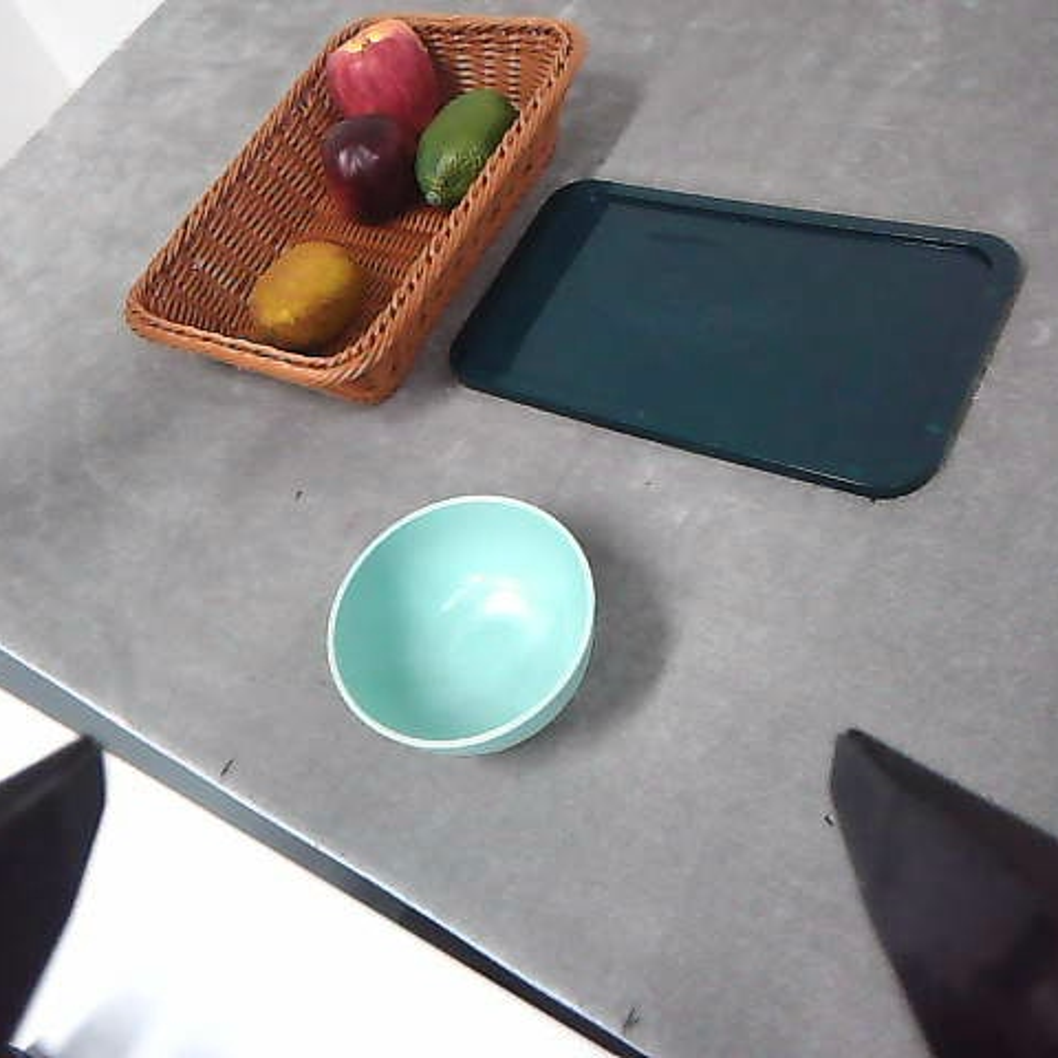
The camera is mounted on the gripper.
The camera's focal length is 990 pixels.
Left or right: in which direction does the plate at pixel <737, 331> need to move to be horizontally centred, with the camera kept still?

left

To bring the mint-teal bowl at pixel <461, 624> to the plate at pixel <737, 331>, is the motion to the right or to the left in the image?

right

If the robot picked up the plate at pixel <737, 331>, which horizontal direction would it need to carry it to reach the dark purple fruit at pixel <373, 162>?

left

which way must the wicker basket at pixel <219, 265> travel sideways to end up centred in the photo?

right

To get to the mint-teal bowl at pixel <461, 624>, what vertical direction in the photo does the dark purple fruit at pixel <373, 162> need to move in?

down

